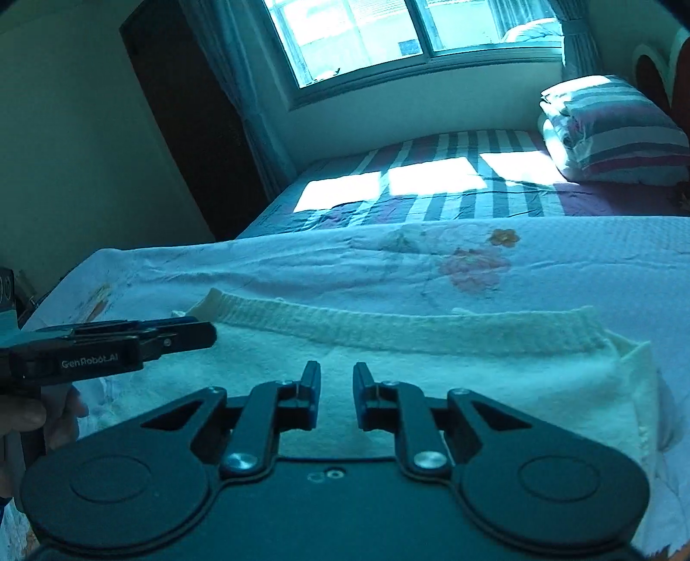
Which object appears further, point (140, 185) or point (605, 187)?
point (140, 185)

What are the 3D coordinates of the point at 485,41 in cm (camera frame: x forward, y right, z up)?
(119.3, 78.1, 136.9)

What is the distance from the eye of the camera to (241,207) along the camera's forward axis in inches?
92.73

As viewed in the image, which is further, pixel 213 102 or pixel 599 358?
pixel 213 102

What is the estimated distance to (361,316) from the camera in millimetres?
253

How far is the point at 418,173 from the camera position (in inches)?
47.67

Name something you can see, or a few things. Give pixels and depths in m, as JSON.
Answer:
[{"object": "sweater", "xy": [496, 370], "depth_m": 0.178}]

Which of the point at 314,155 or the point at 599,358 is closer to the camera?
the point at 599,358

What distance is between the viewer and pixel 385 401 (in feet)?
0.322

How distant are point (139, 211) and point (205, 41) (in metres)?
1.430

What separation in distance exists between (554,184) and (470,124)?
0.824 m

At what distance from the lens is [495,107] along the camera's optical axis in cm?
132.2

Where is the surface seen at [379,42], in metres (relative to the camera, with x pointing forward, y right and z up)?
(1.407, 0.223, 1.440)

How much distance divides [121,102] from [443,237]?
2882mm

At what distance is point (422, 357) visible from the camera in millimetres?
207

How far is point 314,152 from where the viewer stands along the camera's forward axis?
6.199ft

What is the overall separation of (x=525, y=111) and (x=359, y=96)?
91.9cm

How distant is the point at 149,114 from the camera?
6.816 ft
